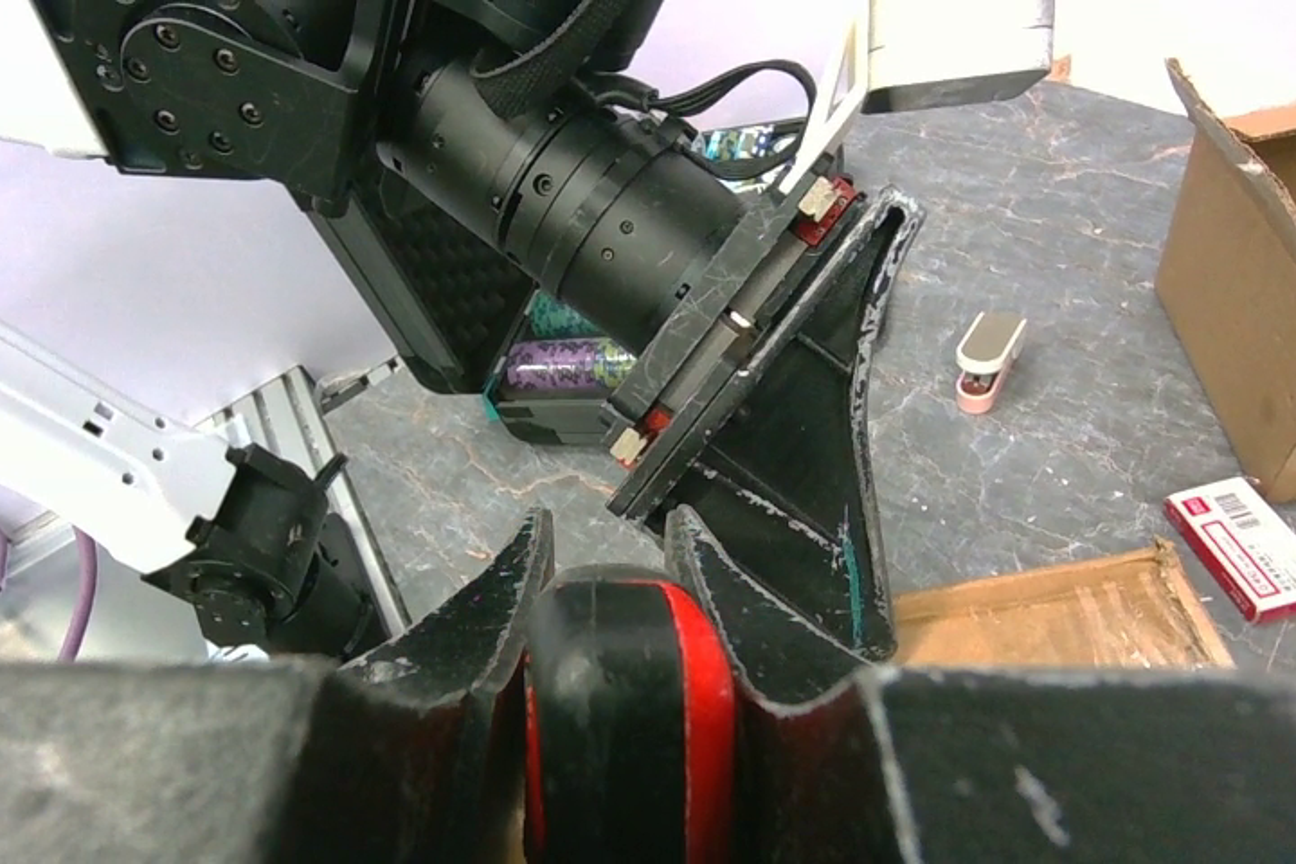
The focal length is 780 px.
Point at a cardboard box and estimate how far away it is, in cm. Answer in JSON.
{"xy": [1275, 260], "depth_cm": 35.5}
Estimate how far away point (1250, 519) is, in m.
0.38
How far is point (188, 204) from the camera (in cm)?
60.7
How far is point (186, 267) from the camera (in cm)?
63.2
